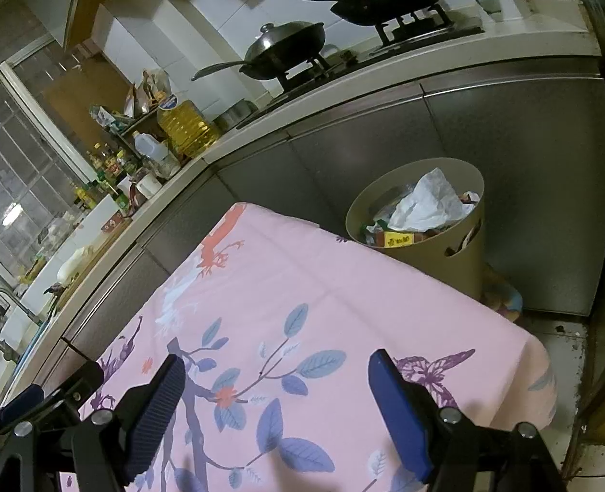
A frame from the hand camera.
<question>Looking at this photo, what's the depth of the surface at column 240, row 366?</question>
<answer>29 centimeters</answer>
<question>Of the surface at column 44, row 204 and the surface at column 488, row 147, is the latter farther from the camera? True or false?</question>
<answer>False</answer>
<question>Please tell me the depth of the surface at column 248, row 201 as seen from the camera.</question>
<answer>105 centimeters</answer>
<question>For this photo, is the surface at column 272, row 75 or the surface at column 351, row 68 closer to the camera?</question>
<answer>The surface at column 351, row 68</answer>
